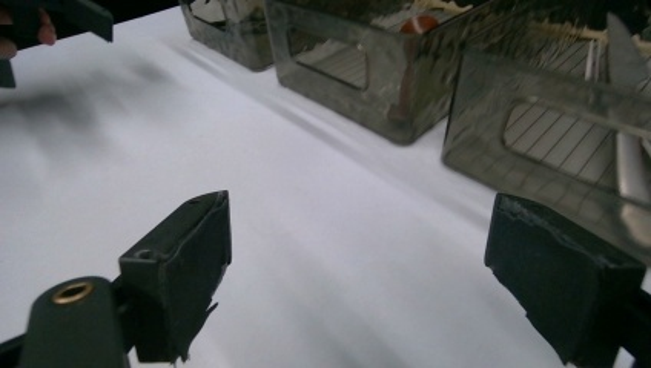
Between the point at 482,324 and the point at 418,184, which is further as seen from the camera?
the point at 418,184

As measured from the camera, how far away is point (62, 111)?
0.312 meters

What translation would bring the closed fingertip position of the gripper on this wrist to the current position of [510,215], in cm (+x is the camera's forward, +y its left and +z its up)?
(-2.8, -3.8, -0.2)

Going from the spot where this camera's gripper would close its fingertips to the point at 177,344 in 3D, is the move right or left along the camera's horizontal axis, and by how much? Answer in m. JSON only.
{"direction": "left", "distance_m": 0.038}

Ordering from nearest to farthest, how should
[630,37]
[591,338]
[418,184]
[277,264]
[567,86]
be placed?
[591,338]
[567,86]
[277,264]
[418,184]
[630,37]

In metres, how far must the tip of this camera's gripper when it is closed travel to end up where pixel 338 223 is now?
0.078

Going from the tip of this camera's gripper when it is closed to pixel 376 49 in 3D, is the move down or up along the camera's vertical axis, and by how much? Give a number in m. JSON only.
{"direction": "up", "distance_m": 0.087}

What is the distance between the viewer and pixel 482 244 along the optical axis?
0.169 metres

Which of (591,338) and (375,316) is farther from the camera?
(375,316)

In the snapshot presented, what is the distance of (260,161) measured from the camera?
233 mm

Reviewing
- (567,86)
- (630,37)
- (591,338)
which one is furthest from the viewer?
(630,37)

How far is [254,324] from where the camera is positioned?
0.500ft

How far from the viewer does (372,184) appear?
0.207m

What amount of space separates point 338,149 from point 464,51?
10.0 centimetres

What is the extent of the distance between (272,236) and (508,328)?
0.121 metres

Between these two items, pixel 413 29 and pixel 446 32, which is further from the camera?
pixel 413 29

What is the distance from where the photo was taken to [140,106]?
306 millimetres

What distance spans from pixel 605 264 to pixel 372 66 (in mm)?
175

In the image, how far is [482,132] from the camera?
0.181 meters

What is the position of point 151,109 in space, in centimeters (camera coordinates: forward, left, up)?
(30.0, 15.7, 6.7)

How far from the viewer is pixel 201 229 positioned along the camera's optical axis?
0.244ft

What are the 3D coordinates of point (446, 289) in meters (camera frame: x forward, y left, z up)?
(0.154, -0.056, -0.049)

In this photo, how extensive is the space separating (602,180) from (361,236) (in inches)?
5.78

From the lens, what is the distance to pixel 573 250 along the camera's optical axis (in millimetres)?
66

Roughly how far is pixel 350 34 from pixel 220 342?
7.27 inches

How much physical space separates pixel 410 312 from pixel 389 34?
0.145m

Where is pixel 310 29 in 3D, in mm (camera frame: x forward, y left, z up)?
(232, 10, 108)
